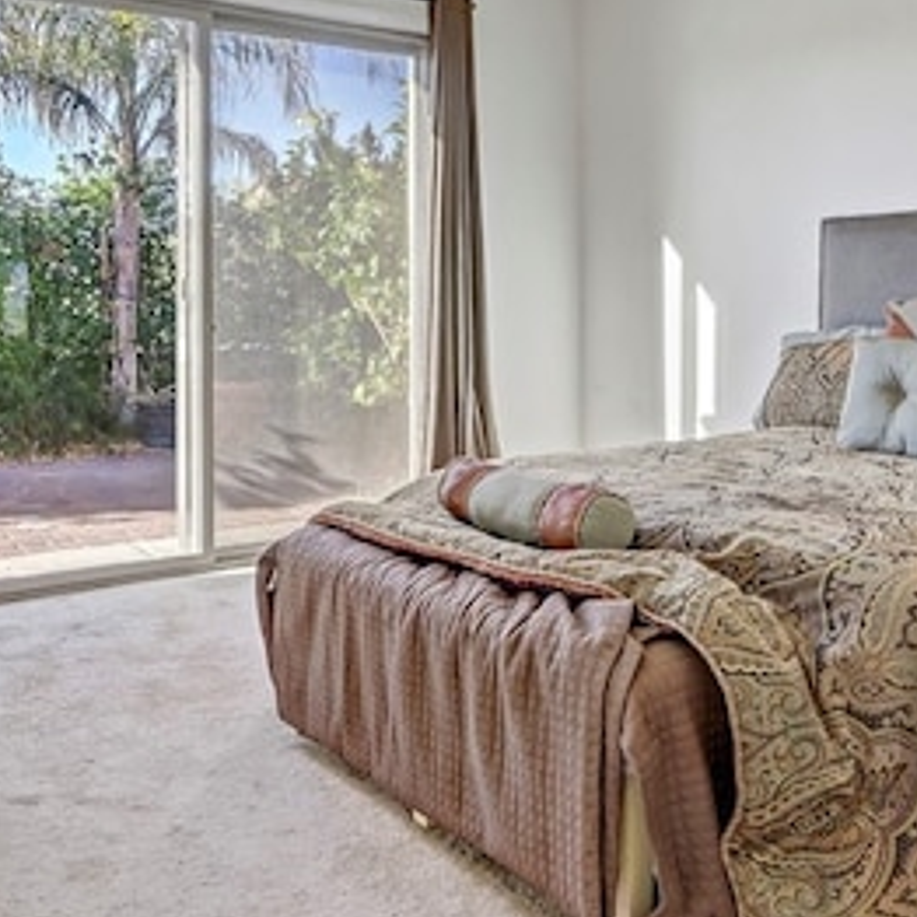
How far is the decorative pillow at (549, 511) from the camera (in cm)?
206.6
